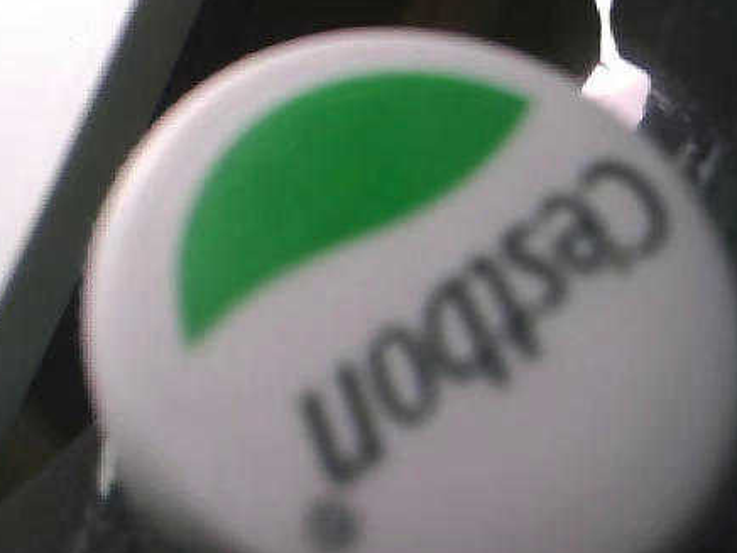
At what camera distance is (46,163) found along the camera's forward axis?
18.2cm

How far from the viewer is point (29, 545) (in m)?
0.075

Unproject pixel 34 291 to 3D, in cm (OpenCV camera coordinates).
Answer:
(-7.4, 0.3, 18.2)

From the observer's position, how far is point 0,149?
202 millimetres

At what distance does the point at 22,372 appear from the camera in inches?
7.32

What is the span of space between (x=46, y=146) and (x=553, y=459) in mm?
161

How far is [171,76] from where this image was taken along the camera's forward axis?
0.187 meters

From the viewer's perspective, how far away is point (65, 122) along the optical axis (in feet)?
0.596

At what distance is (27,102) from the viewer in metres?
0.199

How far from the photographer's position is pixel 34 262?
179 mm

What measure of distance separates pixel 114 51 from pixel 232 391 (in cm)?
14.5

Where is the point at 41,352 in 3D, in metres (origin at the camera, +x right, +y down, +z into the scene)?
(-0.074, 0.017, 0.187)

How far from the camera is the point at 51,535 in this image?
7.6 centimetres

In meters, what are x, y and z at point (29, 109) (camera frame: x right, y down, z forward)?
(-0.083, -0.041, 0.198)
